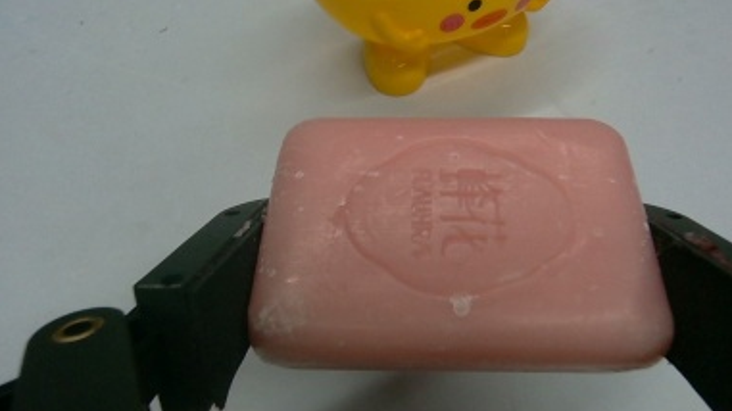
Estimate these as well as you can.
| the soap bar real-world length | 73 millimetres |
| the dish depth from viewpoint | 157 millimetres |
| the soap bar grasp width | 50 millimetres |
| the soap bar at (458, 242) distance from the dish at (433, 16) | 112 millimetres |
